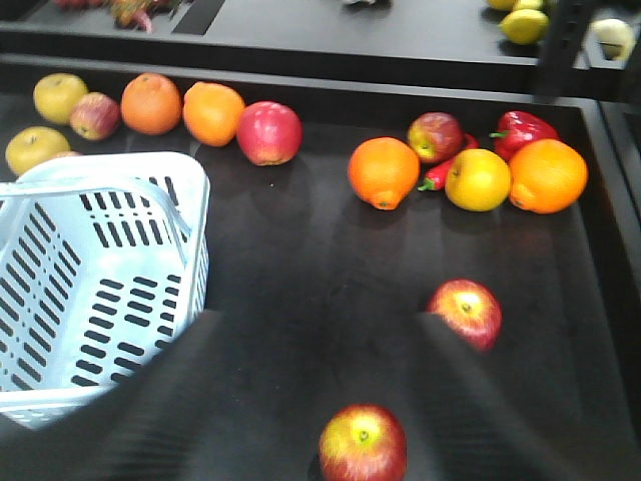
Between the spot at (126,465) and the spot at (425,188), what's closest to the camera?
The spot at (126,465).
Quick check: how far is the spot at (526,14) from the spot at (126,465)? No need to be exact.
41 inches.
From this vantage point, how far off is the spot at (526,14)? No need to be exact.
36 inches.
how much farther is the spot at (114,108) compared to the spot at (117,407)
No need to be exact.
28 inches.
Estimate the distance between the camera and the spot at (601,404). No need to be exact.
20 inches.
Let me know the depth of the spot at (484,347). No need to be exact.
19 inches.
